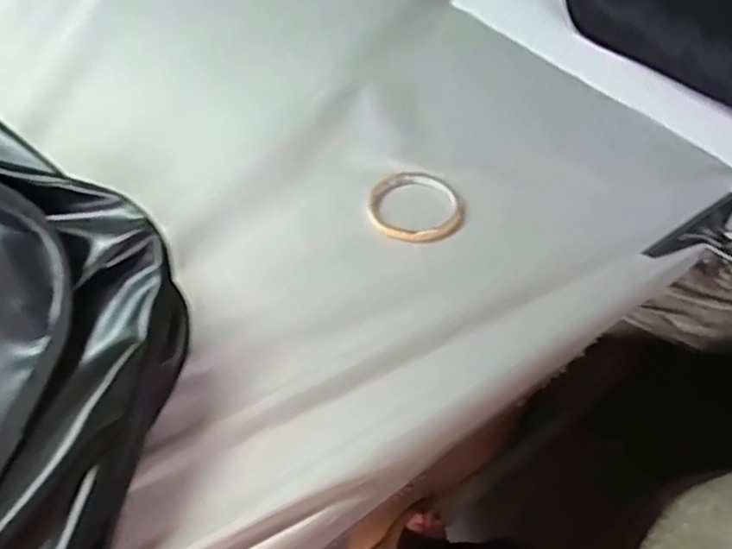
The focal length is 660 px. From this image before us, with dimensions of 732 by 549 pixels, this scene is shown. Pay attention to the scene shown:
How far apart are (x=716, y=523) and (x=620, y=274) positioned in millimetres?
255

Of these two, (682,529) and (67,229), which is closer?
(67,229)

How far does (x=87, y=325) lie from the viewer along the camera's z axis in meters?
0.421

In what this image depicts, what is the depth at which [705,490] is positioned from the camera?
64.5 centimetres

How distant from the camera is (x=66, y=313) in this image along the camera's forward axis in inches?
16.01

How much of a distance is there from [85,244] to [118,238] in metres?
0.021

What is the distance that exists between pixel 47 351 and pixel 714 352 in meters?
0.857

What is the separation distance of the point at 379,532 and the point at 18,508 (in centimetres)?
69.8

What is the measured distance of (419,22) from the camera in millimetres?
865

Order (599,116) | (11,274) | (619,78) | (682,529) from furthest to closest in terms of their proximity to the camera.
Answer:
(619,78)
(599,116)
(682,529)
(11,274)

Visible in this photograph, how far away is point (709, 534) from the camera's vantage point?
61.0 cm

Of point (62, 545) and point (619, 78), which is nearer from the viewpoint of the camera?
point (62, 545)

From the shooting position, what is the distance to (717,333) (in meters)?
0.904

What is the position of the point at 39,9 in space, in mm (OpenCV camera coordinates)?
(-400, -324, 809)

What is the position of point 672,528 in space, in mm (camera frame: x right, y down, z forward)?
(291, 242, 630)

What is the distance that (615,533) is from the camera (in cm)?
118.5

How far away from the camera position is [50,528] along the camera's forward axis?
351 millimetres

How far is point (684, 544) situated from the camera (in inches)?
24.05

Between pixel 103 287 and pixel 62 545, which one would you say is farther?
pixel 103 287

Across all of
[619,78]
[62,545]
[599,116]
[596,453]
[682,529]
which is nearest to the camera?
[62,545]

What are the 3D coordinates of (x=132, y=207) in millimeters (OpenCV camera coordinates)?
(-159, -46, 452)

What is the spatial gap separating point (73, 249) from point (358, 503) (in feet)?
0.829
